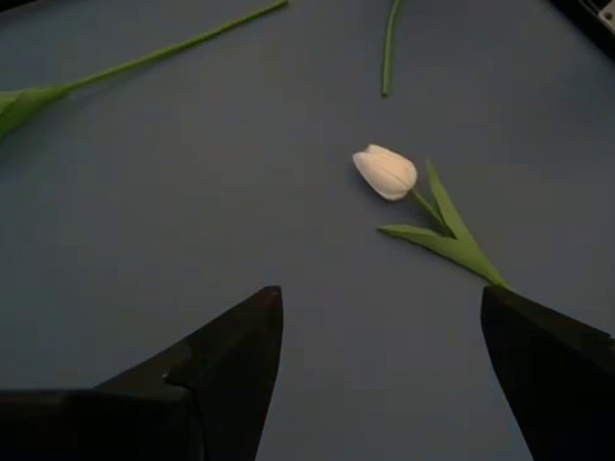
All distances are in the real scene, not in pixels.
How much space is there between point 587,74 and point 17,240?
52.8 centimetres

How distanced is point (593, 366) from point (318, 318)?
8.57 inches

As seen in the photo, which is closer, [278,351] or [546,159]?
[278,351]

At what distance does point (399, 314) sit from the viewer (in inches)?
11.15

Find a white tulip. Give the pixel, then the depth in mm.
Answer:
(386, 173), 297 mm

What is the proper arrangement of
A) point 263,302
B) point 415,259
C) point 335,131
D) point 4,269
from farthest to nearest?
1. point 335,131
2. point 415,259
3. point 4,269
4. point 263,302

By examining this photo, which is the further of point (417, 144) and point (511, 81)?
point (511, 81)

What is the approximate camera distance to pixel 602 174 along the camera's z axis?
373mm

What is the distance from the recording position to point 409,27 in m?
0.39

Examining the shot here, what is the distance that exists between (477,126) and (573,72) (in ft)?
0.53

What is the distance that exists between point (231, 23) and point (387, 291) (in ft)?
0.81

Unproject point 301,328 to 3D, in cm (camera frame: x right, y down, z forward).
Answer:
(-0.3, 6.3, 26.7)

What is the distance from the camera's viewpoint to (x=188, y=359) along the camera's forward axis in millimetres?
67

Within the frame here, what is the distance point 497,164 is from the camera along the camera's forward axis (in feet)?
1.15

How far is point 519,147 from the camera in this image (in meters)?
0.36

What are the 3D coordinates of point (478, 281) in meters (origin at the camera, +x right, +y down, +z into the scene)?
(0.131, 0.039, 0.305)

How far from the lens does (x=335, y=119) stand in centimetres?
33.1

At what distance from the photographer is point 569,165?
36.8cm
